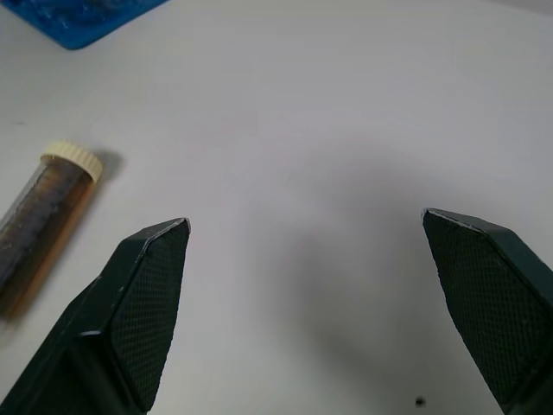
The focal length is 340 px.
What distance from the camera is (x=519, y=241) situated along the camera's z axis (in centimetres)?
7.0

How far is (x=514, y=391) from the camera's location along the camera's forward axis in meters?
0.064

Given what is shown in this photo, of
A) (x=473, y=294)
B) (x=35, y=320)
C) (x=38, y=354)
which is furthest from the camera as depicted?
(x=35, y=320)

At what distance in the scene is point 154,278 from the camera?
0.239 ft

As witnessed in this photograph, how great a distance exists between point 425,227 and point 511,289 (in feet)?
0.122

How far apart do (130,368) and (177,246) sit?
3.5cm

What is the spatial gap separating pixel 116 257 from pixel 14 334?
147mm

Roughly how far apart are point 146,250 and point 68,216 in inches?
6.22

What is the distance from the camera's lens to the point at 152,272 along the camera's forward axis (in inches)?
2.83

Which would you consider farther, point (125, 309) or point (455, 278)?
point (455, 278)

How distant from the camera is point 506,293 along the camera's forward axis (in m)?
0.065

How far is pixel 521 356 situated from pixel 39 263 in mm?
210

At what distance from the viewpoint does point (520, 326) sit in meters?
0.062

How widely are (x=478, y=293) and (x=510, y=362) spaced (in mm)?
14

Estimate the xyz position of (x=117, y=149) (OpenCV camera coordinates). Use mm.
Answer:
(-108, -40, 237)

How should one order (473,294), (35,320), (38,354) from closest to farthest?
(38,354), (473,294), (35,320)

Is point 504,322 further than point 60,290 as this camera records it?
No

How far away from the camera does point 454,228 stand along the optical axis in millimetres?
84

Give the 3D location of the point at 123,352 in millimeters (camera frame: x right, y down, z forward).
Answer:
(-26, 26, 60)

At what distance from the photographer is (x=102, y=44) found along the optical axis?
0.326 m

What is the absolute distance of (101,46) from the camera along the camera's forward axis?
32.4 centimetres

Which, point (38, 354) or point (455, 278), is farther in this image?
point (455, 278)

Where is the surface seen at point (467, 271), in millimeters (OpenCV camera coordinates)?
(45, 15, 78)
